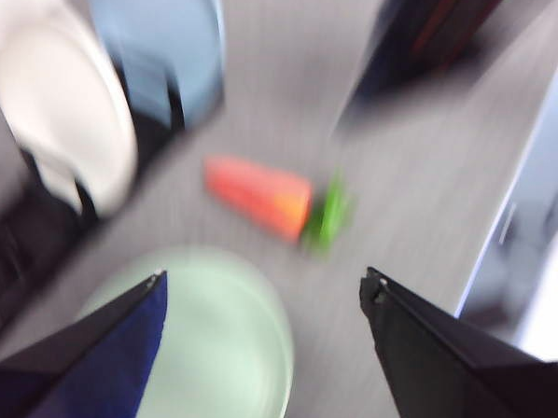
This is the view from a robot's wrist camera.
The lateral move that lines the hand up with the green plate near <223, 365> is 3.7 cm left.
Measured along the approach axis, the fingertips are short of the green plate near <223, 365> by 18.1 cm.
